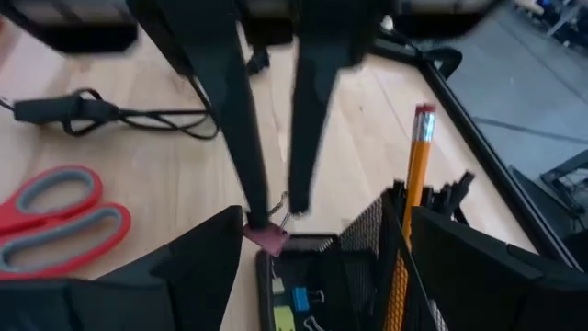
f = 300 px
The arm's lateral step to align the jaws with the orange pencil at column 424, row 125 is 0.05 metres right.
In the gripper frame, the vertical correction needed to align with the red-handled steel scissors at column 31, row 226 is 0.04 metres down.
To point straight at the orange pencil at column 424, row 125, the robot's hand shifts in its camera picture up.
